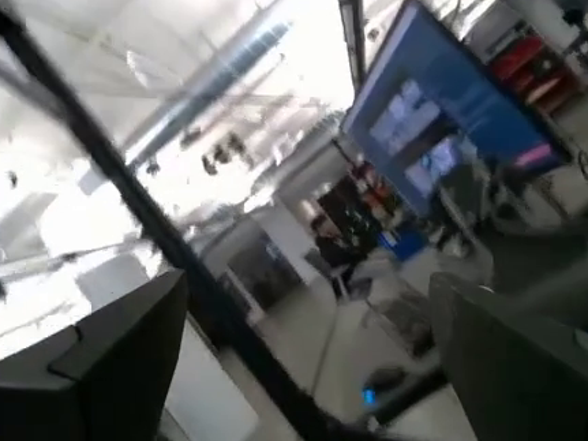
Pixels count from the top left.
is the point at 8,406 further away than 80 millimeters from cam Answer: no
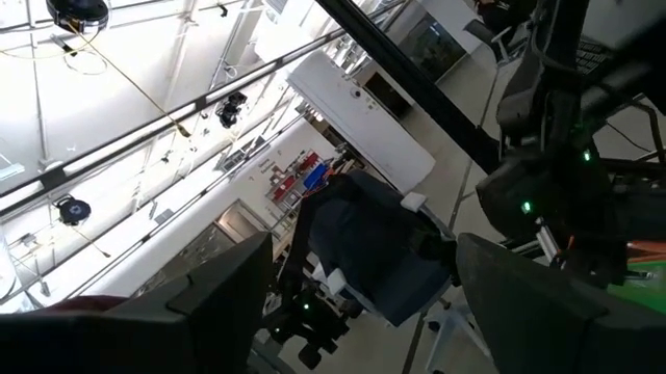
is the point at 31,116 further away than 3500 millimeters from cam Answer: no
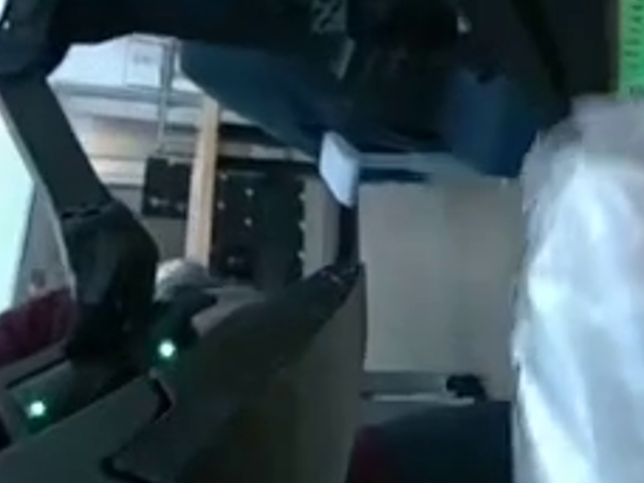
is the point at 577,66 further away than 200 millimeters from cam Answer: no
